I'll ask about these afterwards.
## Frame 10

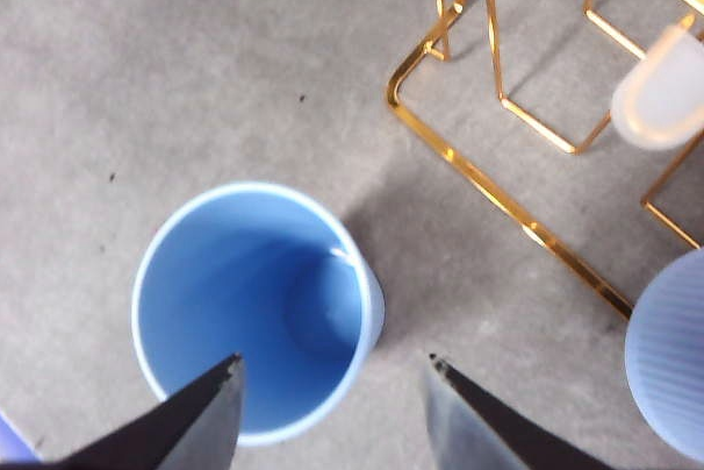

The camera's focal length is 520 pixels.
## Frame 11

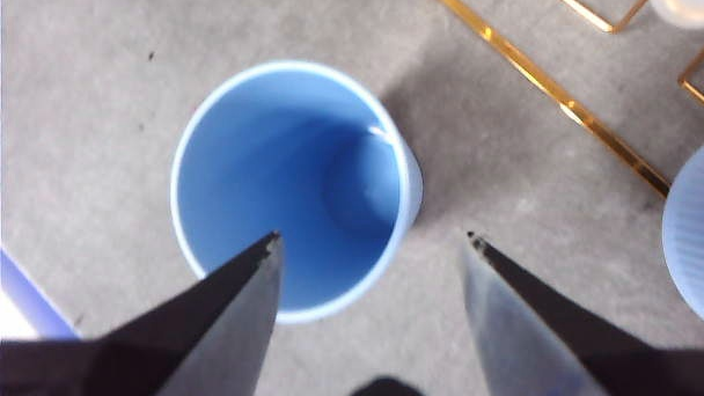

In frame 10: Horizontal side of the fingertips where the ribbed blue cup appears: right
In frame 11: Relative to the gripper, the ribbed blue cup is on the right.
